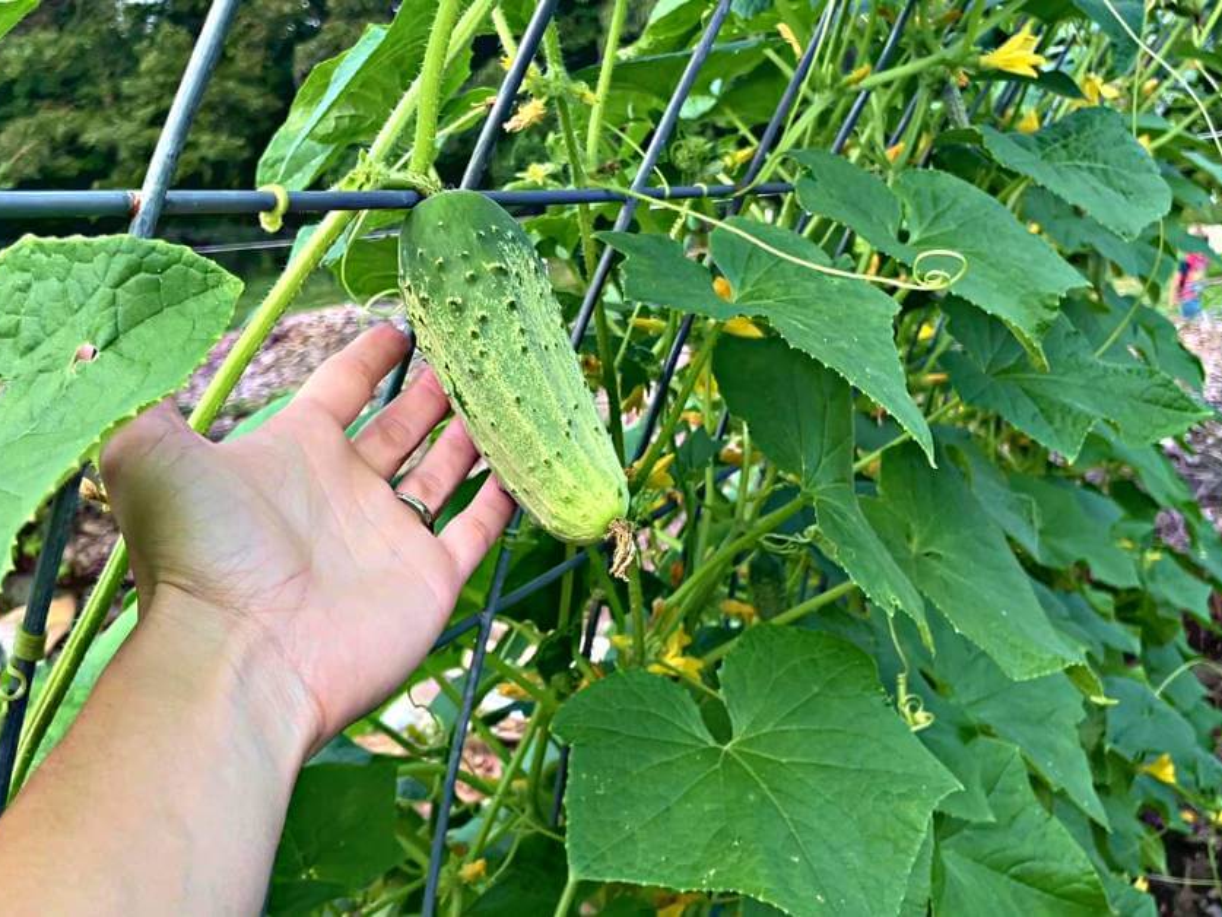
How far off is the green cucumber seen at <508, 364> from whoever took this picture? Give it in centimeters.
60.3
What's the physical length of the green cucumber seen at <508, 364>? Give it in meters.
0.130
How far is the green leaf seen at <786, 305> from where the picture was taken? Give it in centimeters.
69.0
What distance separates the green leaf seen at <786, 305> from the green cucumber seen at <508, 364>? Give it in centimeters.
13.8
